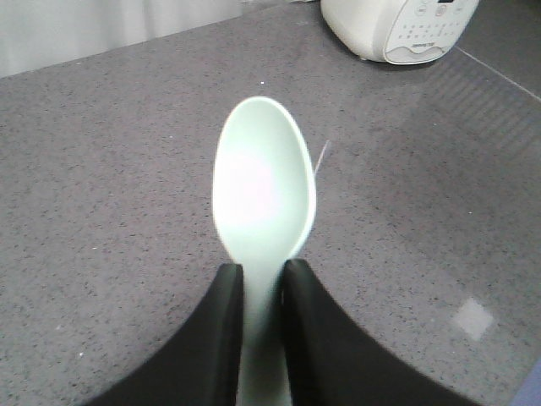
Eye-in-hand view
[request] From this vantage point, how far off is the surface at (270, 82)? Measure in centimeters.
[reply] roughly 62.3 cm
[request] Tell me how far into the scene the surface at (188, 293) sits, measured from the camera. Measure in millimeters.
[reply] roughly 391 mm
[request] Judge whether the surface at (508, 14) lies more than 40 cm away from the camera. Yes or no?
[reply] yes
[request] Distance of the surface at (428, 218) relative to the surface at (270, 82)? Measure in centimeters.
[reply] roughly 29.5 cm
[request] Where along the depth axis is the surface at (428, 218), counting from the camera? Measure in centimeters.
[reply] roughly 50.5 cm
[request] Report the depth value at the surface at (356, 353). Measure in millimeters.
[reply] roughly 73 mm
